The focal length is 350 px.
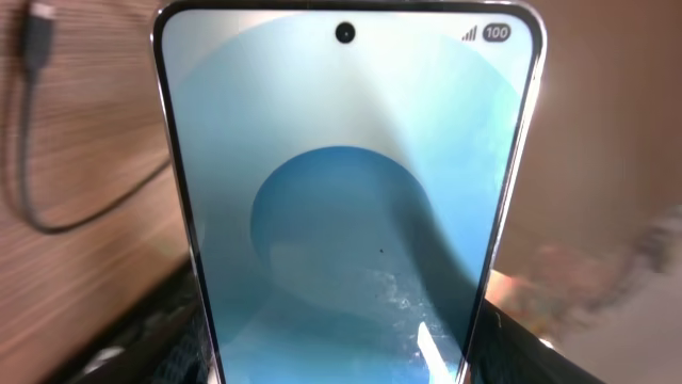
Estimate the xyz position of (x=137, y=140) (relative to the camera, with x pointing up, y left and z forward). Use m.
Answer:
(0.044, 0.167, 0.282)

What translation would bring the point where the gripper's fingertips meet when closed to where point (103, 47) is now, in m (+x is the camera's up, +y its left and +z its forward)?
(0.124, 0.146, 0.116)

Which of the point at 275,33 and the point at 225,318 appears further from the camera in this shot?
the point at 225,318

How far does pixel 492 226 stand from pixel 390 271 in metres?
0.03

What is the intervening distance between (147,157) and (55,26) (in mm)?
139

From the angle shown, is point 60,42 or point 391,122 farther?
point 60,42

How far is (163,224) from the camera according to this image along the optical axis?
39.4 centimetres

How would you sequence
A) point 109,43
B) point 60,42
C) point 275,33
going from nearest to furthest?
1. point 275,33
2. point 60,42
3. point 109,43

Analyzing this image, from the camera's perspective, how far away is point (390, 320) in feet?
0.29

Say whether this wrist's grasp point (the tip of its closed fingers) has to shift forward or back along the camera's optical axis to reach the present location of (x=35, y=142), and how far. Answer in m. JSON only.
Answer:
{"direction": "forward", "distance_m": 0.108}

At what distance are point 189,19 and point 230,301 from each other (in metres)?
0.06

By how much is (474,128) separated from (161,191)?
14.09 inches

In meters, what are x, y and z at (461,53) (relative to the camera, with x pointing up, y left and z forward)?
(0.025, -0.022, 0.062)

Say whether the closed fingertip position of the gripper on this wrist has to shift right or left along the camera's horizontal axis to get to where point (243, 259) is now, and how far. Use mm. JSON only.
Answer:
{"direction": "left", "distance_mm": 22}

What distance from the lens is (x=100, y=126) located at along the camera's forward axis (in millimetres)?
240

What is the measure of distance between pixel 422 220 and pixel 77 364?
1.568 feet

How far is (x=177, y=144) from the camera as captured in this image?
0.07 m

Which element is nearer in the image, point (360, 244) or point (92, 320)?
point (360, 244)

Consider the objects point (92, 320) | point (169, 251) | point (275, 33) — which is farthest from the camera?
point (169, 251)

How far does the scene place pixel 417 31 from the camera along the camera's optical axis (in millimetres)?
61

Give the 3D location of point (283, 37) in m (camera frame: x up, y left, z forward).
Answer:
(0.028, 0.010, 0.062)

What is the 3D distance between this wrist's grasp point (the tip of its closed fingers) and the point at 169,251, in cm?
42.1

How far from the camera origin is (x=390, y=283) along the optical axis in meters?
0.08

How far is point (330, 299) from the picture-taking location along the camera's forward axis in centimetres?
8.6

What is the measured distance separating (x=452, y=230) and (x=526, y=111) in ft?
0.09

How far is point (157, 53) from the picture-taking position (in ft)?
0.21

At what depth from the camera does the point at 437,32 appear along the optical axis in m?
0.06
